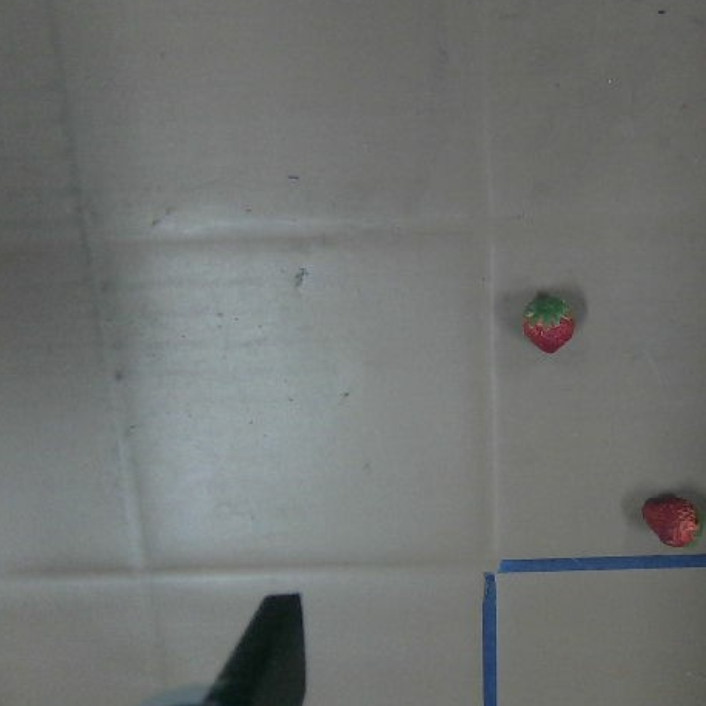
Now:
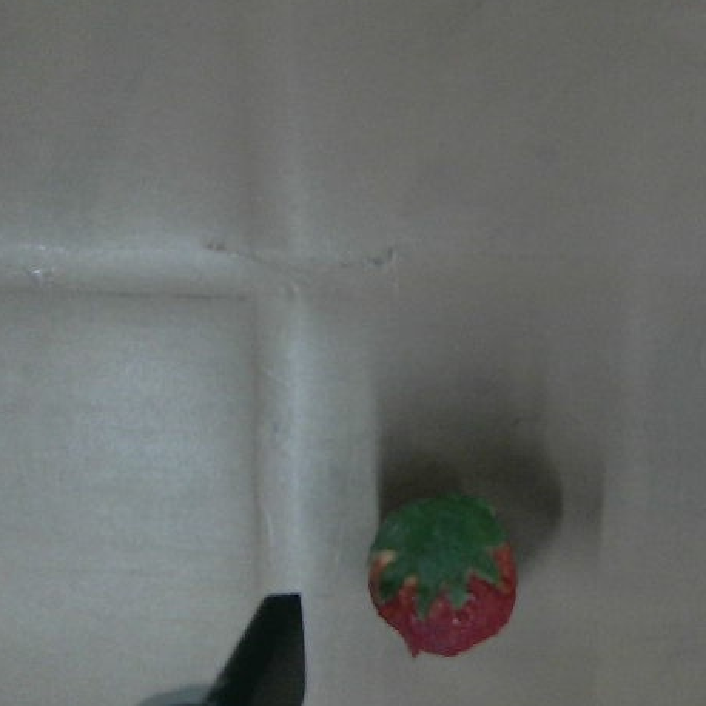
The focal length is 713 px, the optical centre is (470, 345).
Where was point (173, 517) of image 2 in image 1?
[446, 314]
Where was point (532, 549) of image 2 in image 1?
[578, 319]
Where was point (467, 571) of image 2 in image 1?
[559, 315]
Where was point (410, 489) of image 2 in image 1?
[533, 299]
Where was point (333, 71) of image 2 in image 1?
[504, 151]
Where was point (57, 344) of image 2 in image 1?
[406, 251]
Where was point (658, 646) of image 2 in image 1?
[626, 355]
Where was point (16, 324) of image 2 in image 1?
[392, 245]
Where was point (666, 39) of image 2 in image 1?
[618, 134]
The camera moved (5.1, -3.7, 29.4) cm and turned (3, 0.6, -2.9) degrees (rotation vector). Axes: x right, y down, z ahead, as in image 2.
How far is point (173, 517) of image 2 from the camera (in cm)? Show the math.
In image 1: (446, 314)
Lens distortion: small
Corrected for the turn = (446, 314) rotated by (-3, -0.6, 2.9) degrees = (439, 350)
Shift in x = 439 - 173 = 266 px
Pixels from centre = 439 - 470 = -31 px
Depth = (focal length * move right - pixels from centre * move ahead) / shift = (713 * 5.1 - (-31) * 29.4) / 266 = (3636.3 - (-911.4)) / 266 = 4547.7 / 266 = 17.1 cm
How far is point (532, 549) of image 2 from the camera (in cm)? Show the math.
In image 1: (578, 319)
Lens distortion: small
Corrected for the turn = (578, 319) rotated by (-3, -0.6, 2.9) degrees = (571, 362)
Shift in y = 362 - 549 = -187 px
Pixels from centre = 362 - 345 = 17 px
Depth = (focal length * move down - pixels from centre * move ahead) / shift = (713 * (-3.7) - 17 * 29.4) / (-187) = (-2638.1 - 499.8) / (-187) = -3137.9 / (-187) = 16.8 cm
